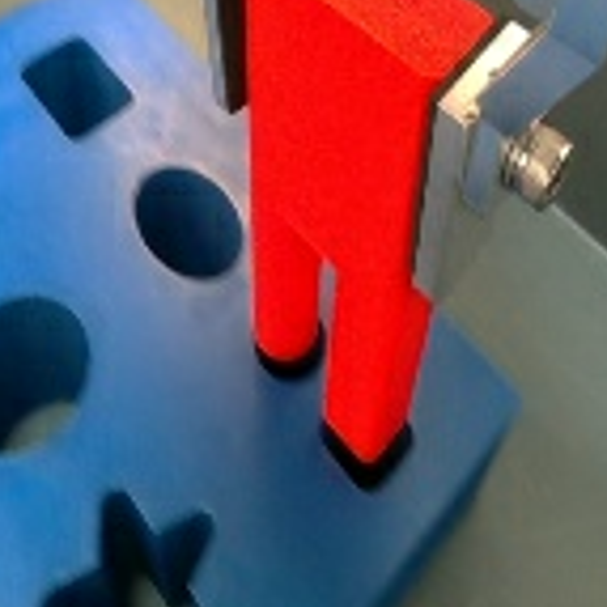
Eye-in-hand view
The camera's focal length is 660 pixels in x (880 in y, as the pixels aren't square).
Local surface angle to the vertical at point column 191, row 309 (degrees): 90
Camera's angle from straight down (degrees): 37
